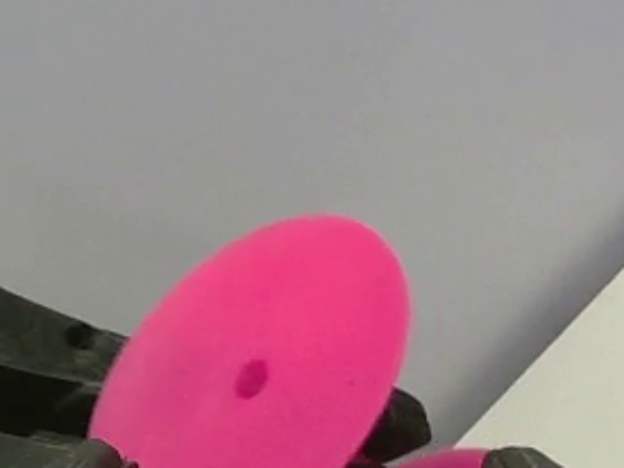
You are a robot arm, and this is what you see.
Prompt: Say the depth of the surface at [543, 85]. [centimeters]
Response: 74.9cm

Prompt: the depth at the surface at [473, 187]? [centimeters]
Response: 74.9cm

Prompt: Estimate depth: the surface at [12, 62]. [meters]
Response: 0.568m

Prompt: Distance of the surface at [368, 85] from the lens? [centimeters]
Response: 68.0cm

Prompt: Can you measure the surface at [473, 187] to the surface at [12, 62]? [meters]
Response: 0.373m

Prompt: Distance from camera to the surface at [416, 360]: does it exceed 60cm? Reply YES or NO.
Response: YES

